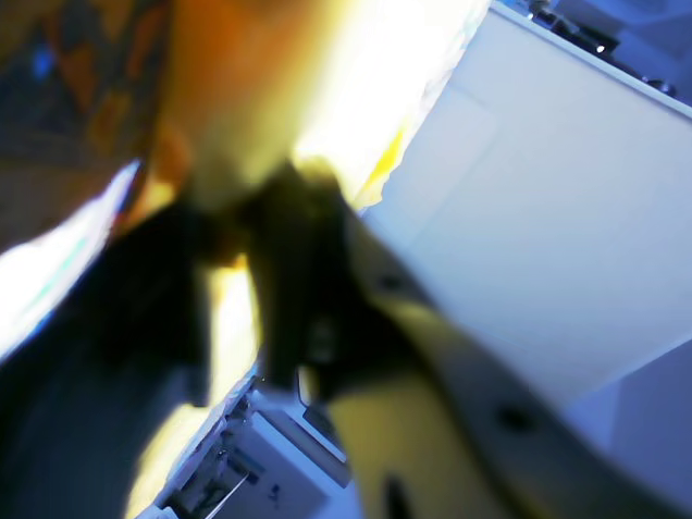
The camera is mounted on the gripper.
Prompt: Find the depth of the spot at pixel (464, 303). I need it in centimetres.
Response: 89.7 centimeters from the camera.

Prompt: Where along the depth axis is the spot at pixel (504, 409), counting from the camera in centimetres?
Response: It's roughly 6.9 centimeters from the lens.

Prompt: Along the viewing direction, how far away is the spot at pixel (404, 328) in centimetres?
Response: The spot at pixel (404, 328) sits about 7.9 centimeters away.

